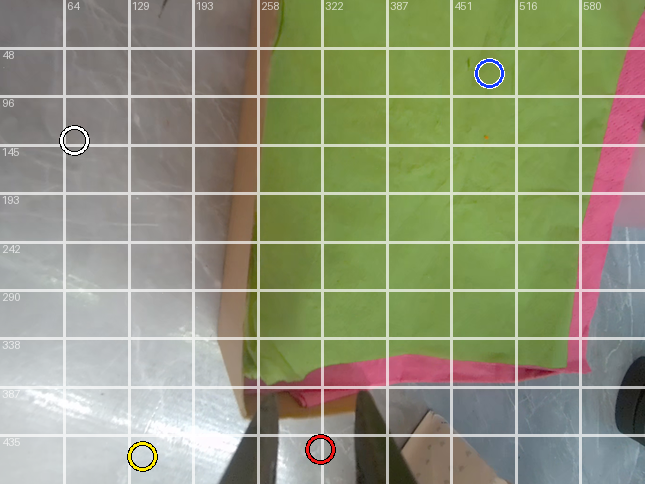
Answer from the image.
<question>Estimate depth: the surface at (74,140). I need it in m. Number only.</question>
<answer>0.124</answer>
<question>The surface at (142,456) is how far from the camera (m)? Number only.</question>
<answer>0.155</answer>
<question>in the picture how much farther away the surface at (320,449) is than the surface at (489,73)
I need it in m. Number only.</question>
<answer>0.052</answer>
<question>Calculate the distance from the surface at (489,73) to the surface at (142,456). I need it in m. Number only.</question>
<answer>0.238</answer>
